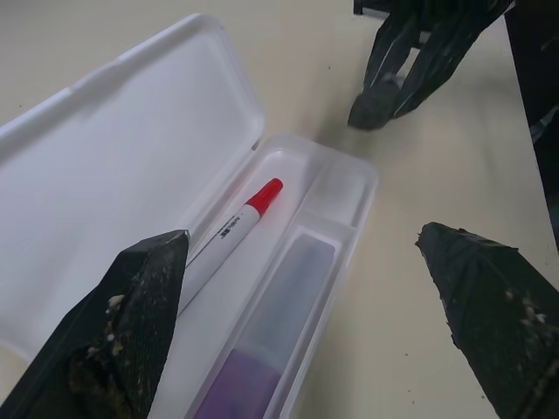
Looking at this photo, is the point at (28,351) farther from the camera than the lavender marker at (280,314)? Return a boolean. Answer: false
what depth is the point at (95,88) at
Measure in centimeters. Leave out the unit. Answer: 15.6
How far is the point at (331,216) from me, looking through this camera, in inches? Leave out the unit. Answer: 9.1
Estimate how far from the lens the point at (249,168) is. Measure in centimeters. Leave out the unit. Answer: 24.9
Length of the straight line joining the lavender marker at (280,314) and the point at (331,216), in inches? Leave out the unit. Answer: 3.0
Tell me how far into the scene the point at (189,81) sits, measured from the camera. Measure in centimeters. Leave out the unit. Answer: 20.4
